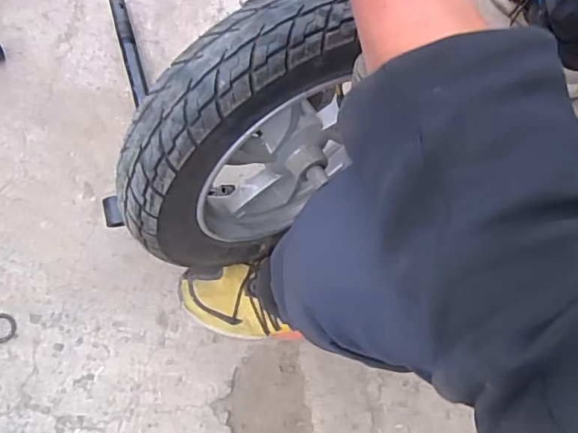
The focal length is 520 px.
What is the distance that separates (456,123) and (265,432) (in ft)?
2.01

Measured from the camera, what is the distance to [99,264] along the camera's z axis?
29.61 inches

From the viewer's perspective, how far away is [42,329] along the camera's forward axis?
0.73 meters

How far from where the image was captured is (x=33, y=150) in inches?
30.89

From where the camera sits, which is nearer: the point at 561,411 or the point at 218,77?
the point at 561,411

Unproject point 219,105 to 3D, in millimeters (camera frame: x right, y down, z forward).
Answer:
(-54, -86, 398)

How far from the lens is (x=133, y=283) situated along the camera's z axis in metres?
0.75

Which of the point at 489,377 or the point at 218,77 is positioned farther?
the point at 218,77

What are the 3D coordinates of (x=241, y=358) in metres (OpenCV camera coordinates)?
(-0.066, 0.197, 0.726)

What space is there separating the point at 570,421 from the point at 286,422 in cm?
59.7

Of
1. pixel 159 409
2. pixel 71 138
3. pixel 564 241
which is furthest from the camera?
pixel 71 138

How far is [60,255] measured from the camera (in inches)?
29.67

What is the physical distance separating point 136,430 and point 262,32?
559 mm

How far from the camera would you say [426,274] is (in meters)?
0.21

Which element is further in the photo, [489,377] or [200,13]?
[200,13]

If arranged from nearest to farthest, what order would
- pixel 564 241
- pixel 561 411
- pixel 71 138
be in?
pixel 561 411 < pixel 564 241 < pixel 71 138

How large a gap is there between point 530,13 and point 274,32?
55.0cm

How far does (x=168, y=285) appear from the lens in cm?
74.7

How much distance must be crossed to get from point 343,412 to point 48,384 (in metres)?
0.40

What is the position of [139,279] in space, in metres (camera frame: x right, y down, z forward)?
(-0.215, 0.091, 0.750)

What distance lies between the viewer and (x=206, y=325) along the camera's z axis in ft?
2.34

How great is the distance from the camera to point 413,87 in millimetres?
203

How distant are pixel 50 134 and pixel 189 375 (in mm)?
420
